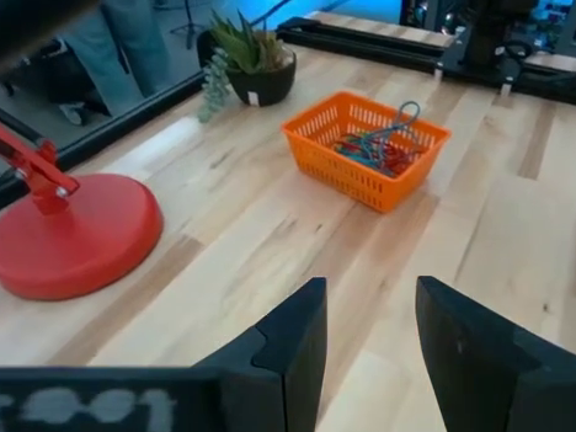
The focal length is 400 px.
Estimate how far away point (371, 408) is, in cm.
27.6
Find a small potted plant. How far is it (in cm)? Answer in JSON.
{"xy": [252, 60], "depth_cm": 51.4}
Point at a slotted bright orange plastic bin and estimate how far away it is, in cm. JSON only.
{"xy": [345, 115], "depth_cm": 49.5}
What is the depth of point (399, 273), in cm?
36.0
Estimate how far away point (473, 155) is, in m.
0.49
